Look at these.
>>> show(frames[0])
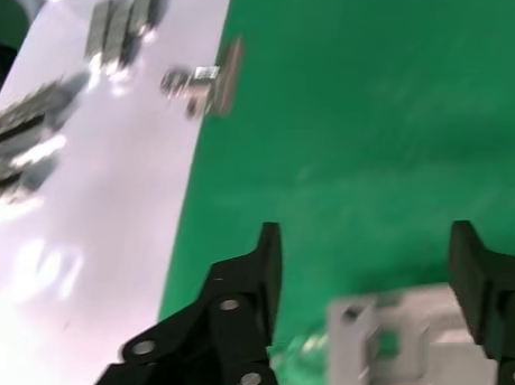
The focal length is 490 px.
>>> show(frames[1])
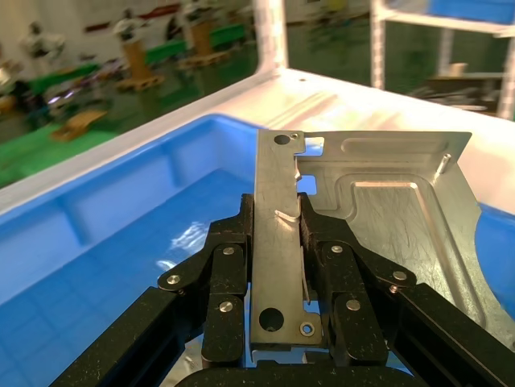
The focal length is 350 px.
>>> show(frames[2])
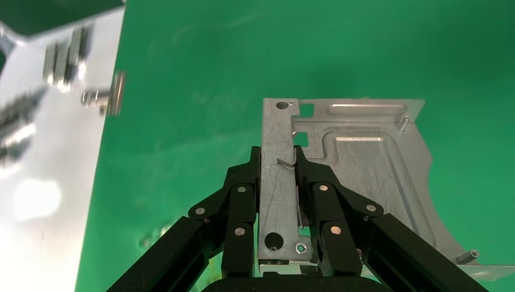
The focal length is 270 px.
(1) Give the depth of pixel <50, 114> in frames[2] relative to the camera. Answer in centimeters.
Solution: 57.5 cm
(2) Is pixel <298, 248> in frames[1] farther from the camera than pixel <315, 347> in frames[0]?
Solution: nope
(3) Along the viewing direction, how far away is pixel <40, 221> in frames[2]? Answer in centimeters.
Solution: 49.4 cm
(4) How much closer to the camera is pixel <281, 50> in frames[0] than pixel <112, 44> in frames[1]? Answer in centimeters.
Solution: 318.1 cm
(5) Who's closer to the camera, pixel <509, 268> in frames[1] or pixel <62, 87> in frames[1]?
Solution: pixel <509, 268> in frames[1]
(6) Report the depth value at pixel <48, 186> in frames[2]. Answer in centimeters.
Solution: 51.6 cm
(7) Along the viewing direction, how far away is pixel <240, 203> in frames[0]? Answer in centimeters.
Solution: 32.8 cm
